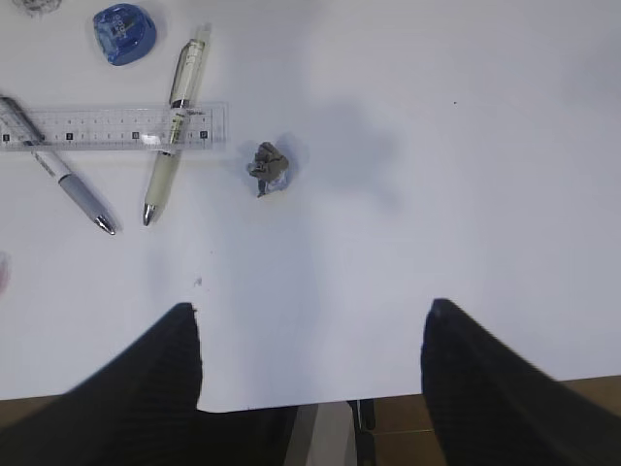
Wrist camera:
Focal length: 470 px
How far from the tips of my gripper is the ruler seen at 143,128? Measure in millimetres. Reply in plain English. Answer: Straight-line range from the fingertips to the ruler seen at 143,128: 267 mm.
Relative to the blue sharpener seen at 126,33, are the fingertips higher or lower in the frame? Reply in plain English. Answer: In the frame, the fingertips appear lower than the blue sharpener seen at 126,33.
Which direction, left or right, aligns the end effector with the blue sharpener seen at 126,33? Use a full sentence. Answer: Horizontally, the blue sharpener seen at 126,33 is offset from the gripper to the left.
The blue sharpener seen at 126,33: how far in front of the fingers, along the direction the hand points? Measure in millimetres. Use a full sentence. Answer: Depth-wise, along the approach, the blue sharpener seen at 126,33 lies in front of the fingers by 265 mm.
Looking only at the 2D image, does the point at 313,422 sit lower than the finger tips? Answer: Yes.
